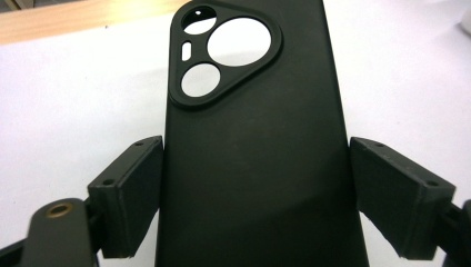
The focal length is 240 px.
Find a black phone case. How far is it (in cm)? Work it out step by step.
Position in the image: (259, 210)
Edge pixels: (166, 133), (344, 133)
Size in the image = 344 − 166 = 178 px
True size ≈ 6.6 cm
Depth = focal length × true size ÷ size in the image = 240 × 6.6 ÷ 178 = 8.9 cm
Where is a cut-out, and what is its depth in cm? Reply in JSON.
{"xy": [239, 41], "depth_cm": 25.1}
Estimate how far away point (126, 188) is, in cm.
6.5
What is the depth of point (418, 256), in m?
0.062
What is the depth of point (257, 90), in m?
0.091
